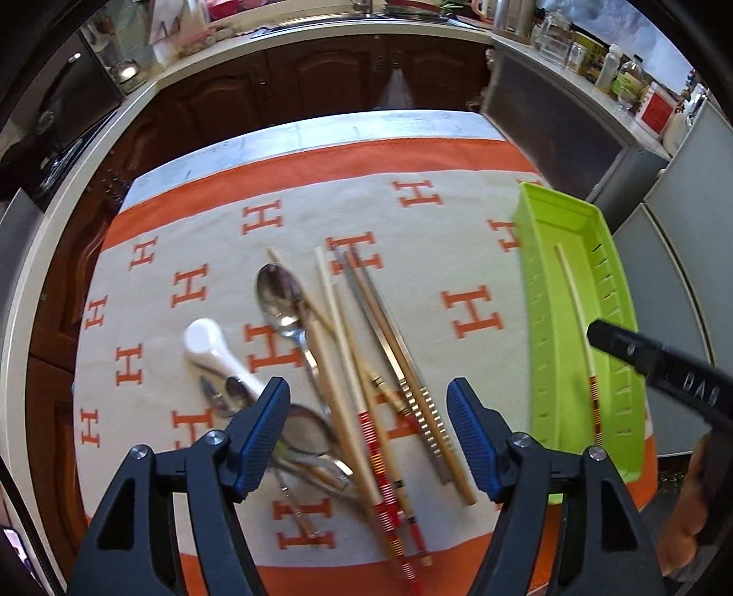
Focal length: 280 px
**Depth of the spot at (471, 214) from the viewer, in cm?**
That's 28.2 centimeters.

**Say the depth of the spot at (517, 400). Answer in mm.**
Approximately 202 millimeters.

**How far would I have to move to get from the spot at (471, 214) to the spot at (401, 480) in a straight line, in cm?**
About 26.7 centimeters apart.

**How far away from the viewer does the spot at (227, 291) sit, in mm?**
Close to 249 millimeters.

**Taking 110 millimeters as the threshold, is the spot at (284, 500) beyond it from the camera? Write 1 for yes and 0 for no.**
1

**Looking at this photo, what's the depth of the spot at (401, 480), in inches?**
About 7.0 inches.

